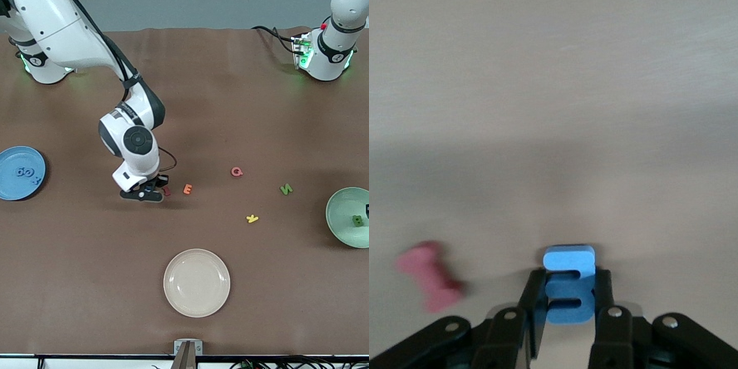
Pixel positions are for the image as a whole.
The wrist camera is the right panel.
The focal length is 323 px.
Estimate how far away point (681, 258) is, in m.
0.167
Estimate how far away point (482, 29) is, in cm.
14.2
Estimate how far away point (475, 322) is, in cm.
16.4
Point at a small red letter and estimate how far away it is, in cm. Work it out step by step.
Position in the image: (429, 274)
Edges: (413, 246), (452, 304)
Size in pixels = √((452 - 413)² + (304 - 246)²) = 70 px
True size ≈ 3.4 cm
Distance = focal length × true size / size in pixels = 323 × 3.4 / 70 = 15.7 cm
